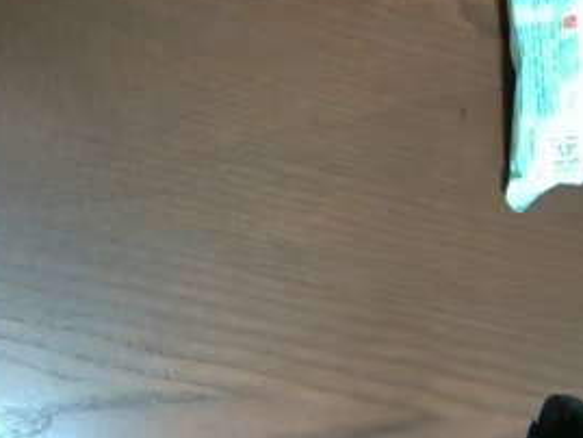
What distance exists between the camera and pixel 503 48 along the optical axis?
1.113 ft

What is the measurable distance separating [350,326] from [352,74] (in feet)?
0.37

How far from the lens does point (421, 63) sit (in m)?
0.32

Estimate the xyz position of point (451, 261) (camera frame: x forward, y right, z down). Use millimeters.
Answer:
(349, 74, 20)

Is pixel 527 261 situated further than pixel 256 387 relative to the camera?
Yes

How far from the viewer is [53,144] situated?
26.3 cm

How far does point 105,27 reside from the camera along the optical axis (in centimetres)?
26.3

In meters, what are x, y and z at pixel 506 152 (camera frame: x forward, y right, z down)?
(0.350, 0.099, -0.032)

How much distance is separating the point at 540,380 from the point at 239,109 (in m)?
0.21

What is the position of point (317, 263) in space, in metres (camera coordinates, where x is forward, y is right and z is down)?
(0.320, 0.010, 0.019)

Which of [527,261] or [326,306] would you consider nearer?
[326,306]

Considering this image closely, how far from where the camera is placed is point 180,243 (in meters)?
0.29

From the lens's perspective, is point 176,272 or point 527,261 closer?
point 176,272

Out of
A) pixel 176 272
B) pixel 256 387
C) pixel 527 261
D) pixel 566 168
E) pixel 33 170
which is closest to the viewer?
pixel 33 170

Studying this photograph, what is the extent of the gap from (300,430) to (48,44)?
0.20 meters

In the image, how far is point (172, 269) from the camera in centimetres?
29.2

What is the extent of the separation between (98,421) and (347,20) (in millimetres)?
200

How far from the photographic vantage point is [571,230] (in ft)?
1.23

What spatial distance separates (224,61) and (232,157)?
0.04 m

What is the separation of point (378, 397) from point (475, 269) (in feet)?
0.25

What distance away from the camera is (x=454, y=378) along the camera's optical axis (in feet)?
1.19

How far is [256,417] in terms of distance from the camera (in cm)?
32.1

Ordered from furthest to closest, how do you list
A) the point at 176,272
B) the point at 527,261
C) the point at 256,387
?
1. the point at 527,261
2. the point at 256,387
3. the point at 176,272
